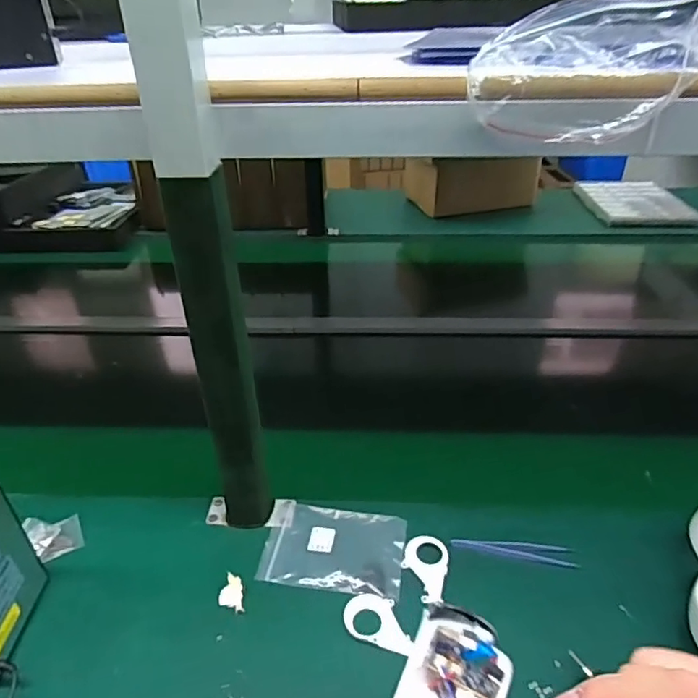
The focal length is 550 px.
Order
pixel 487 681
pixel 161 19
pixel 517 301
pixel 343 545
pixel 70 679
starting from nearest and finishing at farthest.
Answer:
pixel 487 681, pixel 161 19, pixel 70 679, pixel 343 545, pixel 517 301

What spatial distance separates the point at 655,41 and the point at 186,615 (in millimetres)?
624

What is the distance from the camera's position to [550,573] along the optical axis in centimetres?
66.1

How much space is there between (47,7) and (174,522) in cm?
62.5

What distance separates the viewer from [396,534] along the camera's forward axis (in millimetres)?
609

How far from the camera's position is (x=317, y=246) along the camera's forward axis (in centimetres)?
147.3

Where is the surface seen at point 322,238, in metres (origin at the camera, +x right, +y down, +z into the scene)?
(-0.069, -0.291, 1.440)

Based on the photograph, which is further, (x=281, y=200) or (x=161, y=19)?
(x=281, y=200)

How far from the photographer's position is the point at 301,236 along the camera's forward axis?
1458 mm

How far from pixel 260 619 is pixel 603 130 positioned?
520 millimetres

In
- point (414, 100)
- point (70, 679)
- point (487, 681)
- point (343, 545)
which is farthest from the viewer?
point (343, 545)

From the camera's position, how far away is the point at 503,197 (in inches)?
61.88

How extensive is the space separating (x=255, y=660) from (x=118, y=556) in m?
0.206

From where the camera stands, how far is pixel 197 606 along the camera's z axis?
1.789ft

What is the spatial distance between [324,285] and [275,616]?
113.7cm

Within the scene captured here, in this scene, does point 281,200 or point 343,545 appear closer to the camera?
point 343,545

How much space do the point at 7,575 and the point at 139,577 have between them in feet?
0.409

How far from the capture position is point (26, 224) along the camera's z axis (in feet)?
4.700

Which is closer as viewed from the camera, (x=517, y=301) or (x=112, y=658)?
(x=112, y=658)

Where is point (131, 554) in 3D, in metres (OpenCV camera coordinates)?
(-0.242, 0.229, 0.600)

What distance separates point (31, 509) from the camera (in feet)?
2.108

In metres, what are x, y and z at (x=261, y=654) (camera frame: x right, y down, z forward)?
(-0.081, 0.284, 0.502)

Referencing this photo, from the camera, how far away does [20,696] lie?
46.6 centimetres
